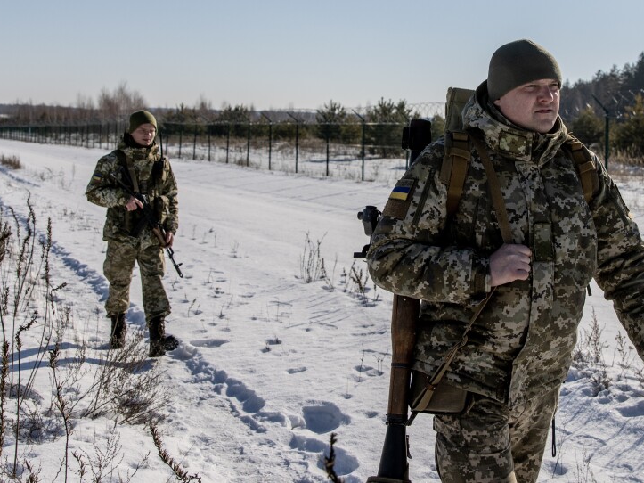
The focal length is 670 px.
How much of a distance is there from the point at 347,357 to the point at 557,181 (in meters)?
3.30

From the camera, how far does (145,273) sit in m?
5.51

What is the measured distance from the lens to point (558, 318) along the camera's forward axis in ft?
6.95

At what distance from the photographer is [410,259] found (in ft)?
6.69

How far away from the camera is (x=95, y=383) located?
13.9 ft

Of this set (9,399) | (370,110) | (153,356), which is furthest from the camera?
(370,110)

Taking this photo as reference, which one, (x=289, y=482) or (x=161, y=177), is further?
(x=161, y=177)

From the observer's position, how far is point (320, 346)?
5.55 metres

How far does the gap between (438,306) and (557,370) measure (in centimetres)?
47

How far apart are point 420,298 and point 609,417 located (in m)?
2.62

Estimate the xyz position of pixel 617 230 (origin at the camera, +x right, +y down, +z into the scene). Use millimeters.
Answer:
(1004, -38, 2310)

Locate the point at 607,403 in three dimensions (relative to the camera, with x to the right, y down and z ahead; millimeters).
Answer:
(1796, 1016, 4272)

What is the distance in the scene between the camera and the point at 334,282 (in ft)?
25.3

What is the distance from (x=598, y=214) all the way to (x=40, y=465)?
2.67 metres

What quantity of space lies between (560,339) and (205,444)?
7.82 feet

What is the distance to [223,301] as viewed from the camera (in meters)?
6.98

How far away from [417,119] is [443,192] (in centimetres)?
41

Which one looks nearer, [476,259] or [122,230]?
[476,259]

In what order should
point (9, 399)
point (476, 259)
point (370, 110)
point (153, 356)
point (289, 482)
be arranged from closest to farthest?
point (476, 259) < point (289, 482) < point (9, 399) < point (153, 356) < point (370, 110)

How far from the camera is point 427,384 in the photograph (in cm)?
210

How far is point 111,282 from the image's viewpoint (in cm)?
557

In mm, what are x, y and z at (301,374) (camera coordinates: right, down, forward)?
(-150, 973, 4920)

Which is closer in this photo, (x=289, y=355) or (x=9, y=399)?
(x=9, y=399)
